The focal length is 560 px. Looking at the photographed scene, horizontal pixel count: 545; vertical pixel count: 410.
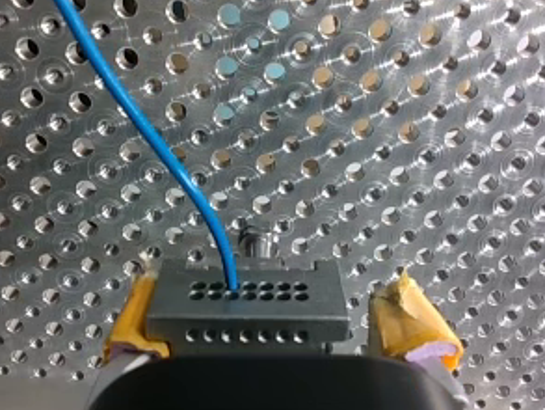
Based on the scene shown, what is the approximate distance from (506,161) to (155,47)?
160 mm

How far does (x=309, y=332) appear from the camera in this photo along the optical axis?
110 mm

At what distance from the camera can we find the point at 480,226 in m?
0.266

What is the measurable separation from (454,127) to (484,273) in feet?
0.257

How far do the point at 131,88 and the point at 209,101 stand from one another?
0.108 feet

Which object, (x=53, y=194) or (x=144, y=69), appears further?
(x=53, y=194)

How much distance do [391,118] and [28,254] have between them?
0.182 metres

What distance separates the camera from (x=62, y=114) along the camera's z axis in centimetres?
24.1

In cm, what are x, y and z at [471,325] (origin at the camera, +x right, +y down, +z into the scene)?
(10.3, 6.2, 29.0)

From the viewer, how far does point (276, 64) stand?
0.763 feet

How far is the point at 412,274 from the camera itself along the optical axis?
277 millimetres

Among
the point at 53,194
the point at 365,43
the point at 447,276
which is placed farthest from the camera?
the point at 447,276

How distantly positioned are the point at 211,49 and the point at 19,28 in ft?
0.251

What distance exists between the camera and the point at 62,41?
0.228 metres

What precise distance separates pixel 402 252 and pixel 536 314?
0.081m

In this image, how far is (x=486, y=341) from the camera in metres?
0.295

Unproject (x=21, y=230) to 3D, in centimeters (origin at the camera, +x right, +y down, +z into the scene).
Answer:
(-11.9, 1.2, 26.5)

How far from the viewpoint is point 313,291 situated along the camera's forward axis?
0.380 feet

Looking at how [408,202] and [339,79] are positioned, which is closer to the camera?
[339,79]

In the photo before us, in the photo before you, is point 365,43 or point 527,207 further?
point 527,207

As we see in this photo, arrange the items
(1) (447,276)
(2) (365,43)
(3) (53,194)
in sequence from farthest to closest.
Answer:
(1) (447,276) → (3) (53,194) → (2) (365,43)

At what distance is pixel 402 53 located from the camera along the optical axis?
232 mm

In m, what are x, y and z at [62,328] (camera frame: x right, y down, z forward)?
(-0.109, 0.064, 0.291)
